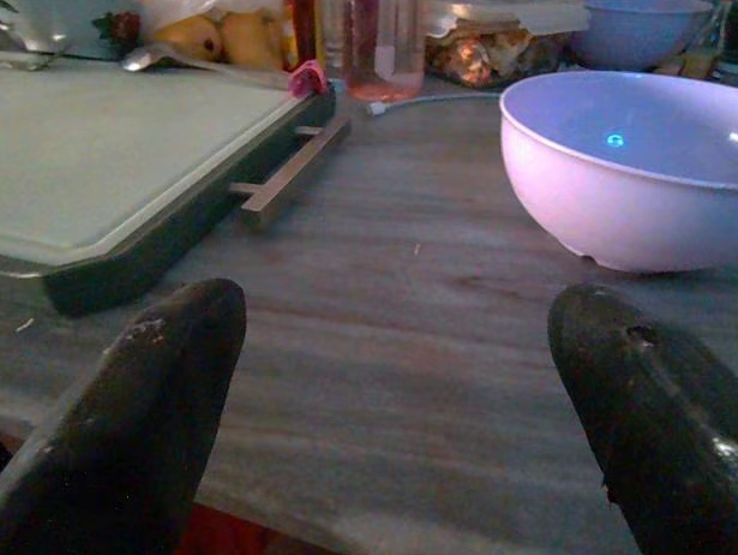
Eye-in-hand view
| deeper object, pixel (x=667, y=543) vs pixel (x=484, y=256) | pixel (x=484, y=256) |
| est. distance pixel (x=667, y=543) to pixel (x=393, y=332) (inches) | 5.6 |
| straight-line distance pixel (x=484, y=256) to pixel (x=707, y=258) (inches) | 3.6 |
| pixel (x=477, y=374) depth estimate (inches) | 7.3 |
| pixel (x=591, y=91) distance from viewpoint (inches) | 10.6 |
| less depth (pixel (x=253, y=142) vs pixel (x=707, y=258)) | pixel (x=707, y=258) |
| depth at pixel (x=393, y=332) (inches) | 8.0 |
